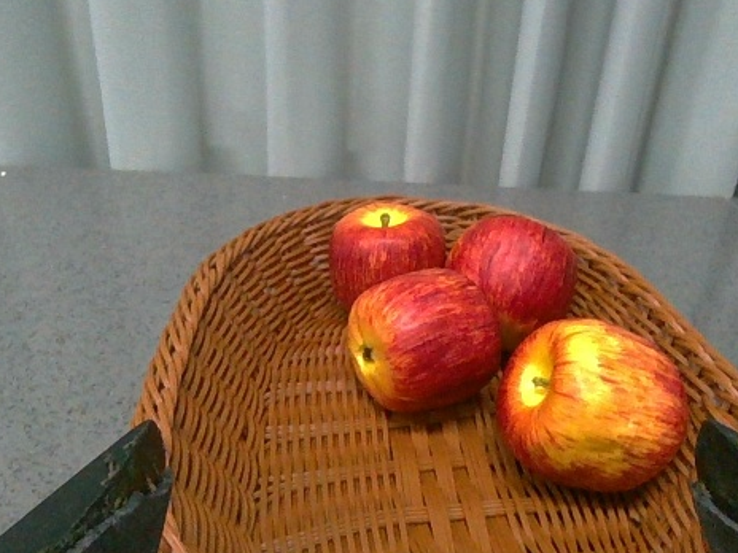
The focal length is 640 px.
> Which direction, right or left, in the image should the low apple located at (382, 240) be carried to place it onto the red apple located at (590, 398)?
right
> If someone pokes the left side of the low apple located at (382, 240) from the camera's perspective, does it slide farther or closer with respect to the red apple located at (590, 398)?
closer
